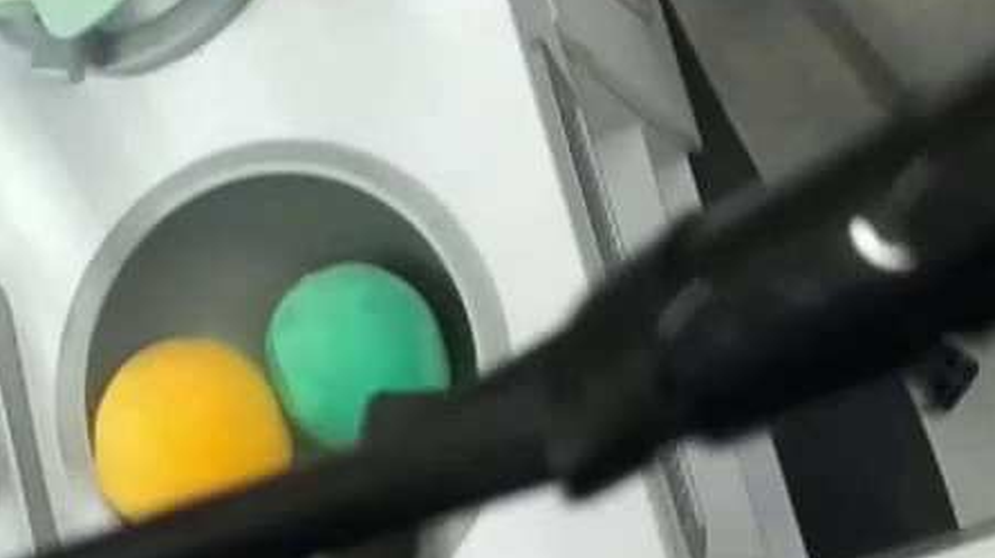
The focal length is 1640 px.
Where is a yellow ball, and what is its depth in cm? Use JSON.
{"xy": [191, 442], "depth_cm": 54.0}
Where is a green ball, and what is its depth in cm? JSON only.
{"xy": [350, 330], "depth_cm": 55.2}
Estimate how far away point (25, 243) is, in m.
0.578
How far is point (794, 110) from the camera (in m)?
1.447
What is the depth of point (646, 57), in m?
0.809
